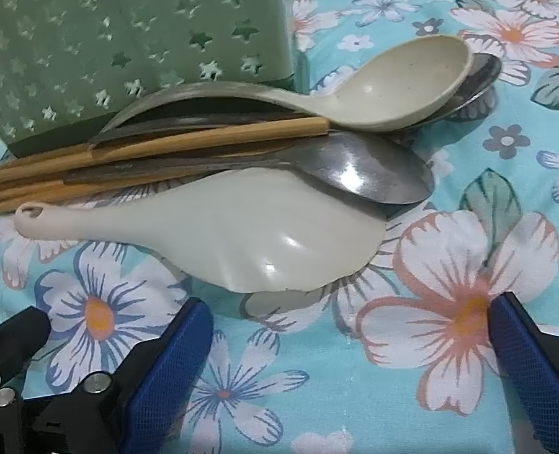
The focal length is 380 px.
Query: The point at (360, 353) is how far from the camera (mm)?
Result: approximately 99 mm
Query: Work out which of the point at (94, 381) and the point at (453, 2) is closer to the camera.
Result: the point at (94, 381)
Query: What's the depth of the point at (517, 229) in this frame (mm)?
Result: approximately 109 mm
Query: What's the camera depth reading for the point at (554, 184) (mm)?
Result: approximately 110 mm
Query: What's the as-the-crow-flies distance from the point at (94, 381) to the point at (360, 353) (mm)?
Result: approximately 70 mm
